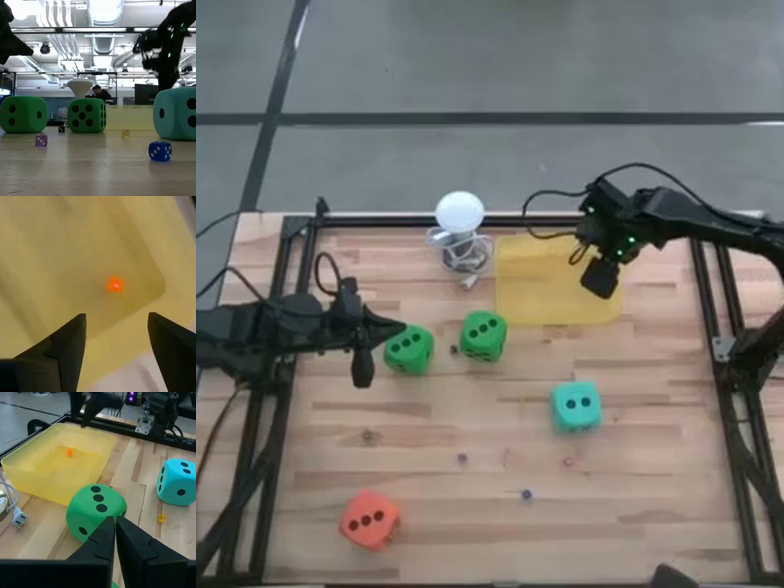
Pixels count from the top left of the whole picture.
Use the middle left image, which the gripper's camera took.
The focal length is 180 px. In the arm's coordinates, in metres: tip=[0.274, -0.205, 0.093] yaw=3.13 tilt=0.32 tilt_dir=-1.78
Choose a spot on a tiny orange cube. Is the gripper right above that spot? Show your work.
Tiny orange cube: at (115, 285)
Going straight down, the gripper lands at: (107, 305)
Offset right in the picture ≈ 0.009 m
Offset up in the picture ≈ 0.025 m
Picture right, in the arm's axes = (cos(yaw), sin(yaw)) = (cos(3.13), sin(3.13)) = (-1.000, 0.012)
Picture up, in the arm's axes = (-sin(yaw), cos(yaw)) = (-0.012, -1.000)
Move = offset right × picture right + offset up × picture up = 0.009 × (-1.000, 0.012) + 0.025 × (-0.012, -1.000) = (-0.009, -0.025) m
New position = tip + move = (0.274, -0.205) + (-0.009, -0.025) = (0.265, -0.230) m
Distance to move = √((-0.009)² + (-0.025)²) = 0.027 m
Lined up (within 0.02 m)? 0.027 ≥ 0.02, so no
